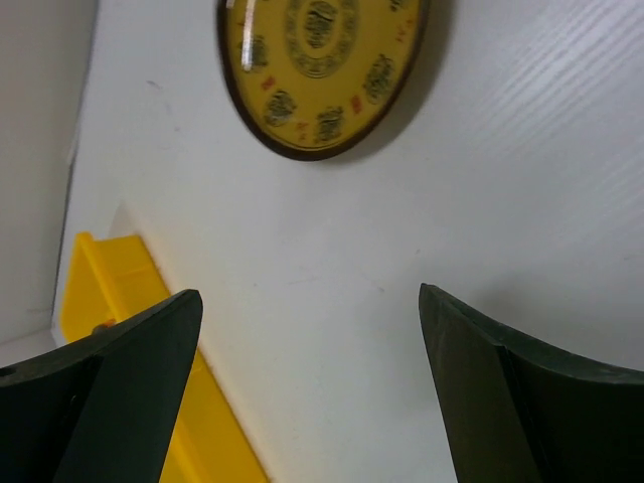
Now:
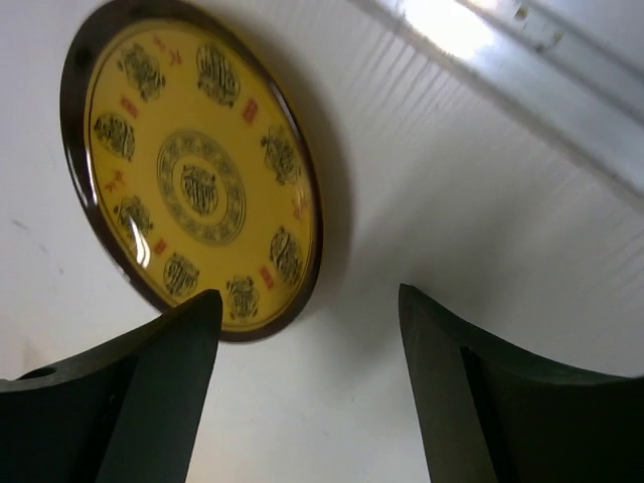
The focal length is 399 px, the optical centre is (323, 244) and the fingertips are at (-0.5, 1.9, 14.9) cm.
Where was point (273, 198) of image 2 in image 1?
[382, 25]
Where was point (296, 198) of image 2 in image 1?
[403, 23]
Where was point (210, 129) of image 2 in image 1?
out of view
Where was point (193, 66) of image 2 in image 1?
out of view
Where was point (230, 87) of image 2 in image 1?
out of view
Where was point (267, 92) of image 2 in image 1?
out of view
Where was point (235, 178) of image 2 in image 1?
[355, 9]
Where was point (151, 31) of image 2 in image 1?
out of view
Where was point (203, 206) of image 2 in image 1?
[318, 40]
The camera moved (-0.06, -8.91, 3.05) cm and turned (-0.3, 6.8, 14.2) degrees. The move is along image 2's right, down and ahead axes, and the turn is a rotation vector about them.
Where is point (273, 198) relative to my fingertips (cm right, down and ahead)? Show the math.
Same point in image 1: (382, 25)
Lens distortion: small
Without the rotation = (382, 25) rotated by (0.3, -6.8, -14.2) degrees = (279, 21)
Parallax in y = 21 - 198 = -177 px
Pixels from centre = 21 - 244 = -223 px
Depth = (focal length * move down - pixels from centre * move ahead) / parallax = (399 * (-8.91) - (-223) * 3.05) / (-177) = (-3555.09 - (-680.15)) / (-177) = -2874.94 / (-177) = 16.2 cm
Right of the camera = (x - centre x) * depth / focal length = (273 - 323) * 16.2 / 399 = -2.0 cm
Down from the camera = (y - centre y) * depth / focal length = (198 - 244) * 16.2 / 399 = -1.9 cm
From the fingertips = (right, down, depth) - fingertips = (-2.0, -1.9, 16.2) - (-0.5, 1.9, 14.9) = (-1.5, -3.8, 1.3) cm
Between the fingers? no
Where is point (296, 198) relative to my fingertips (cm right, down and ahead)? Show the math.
Same point in image 1: (403, 23)
Lens distortion: small
Without the rotation = (403, 23) rotated by (0.3, -6.8, -14.2) degrees = (299, 15)
Parallax in y = 15 - 198 = -183 px
Pixels from centre = 15 - 244 = -229 px
Depth = (focal length * move down - pixels from centre * move ahead) / parallax = (399 * (-8.91) - (-229) * 3.05) / (-183) = (-3555.09 - (-698.45)) / (-183) = -2856.64 / (-183) = 15.6 cm
Right of the camera = (x - centre x) * depth / focal length = (296 - 323) * 15.6 / 399 = -1.1 cm
Down from the camera = (y - centre y) * depth / focal length = (198 - 244) * 15.6 / 399 = -1.8 cm
From the fingertips = (right, down, depth) - fingertips = (-1.1, -1.8, 15.6) - (-0.5, 1.9, 14.9) = (-0.6, -3.7, 0.7) cm
Between the fingers? no
